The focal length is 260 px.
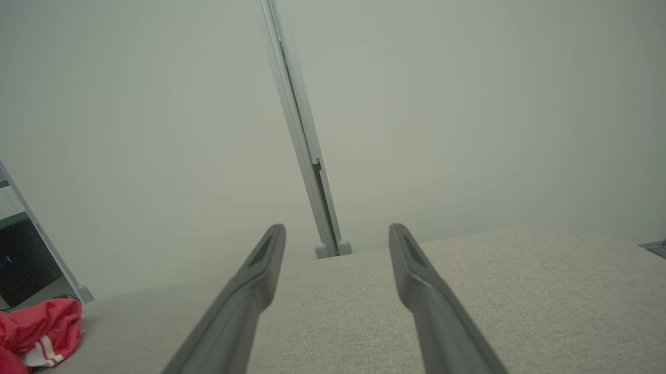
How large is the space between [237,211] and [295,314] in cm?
54.0

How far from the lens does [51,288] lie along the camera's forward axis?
163.7 cm

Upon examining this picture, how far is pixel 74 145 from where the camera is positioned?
2.532 ft

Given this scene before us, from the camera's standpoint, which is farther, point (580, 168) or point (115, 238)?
point (115, 238)

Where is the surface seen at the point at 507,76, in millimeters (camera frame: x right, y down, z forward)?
(417, -266, 628)

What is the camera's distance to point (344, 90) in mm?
674

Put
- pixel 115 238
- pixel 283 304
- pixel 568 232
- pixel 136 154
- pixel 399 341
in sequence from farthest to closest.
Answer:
1. pixel 115 238
2. pixel 136 154
3. pixel 568 232
4. pixel 283 304
5. pixel 399 341

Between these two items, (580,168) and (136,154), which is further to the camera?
(136,154)

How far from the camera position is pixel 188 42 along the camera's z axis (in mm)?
671

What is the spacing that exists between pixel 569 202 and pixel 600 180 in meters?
0.091

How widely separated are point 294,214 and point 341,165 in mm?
207

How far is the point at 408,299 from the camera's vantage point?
8.1 centimetres

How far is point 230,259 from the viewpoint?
85.2cm

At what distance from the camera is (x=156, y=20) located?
2.170 feet

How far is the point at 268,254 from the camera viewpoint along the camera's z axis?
0.087 metres

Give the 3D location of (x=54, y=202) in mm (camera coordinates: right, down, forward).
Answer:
(-951, 50, 838)

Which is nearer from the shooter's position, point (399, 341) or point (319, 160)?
point (399, 341)

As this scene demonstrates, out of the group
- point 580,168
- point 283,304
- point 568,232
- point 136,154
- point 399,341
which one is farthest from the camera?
point 136,154

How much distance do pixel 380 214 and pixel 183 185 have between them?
60.7 centimetres

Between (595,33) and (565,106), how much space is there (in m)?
0.166

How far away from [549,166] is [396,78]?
18.41 inches

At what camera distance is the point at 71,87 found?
0.722 metres

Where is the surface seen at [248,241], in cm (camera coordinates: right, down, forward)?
(-27.4, 17.7, 82.4)
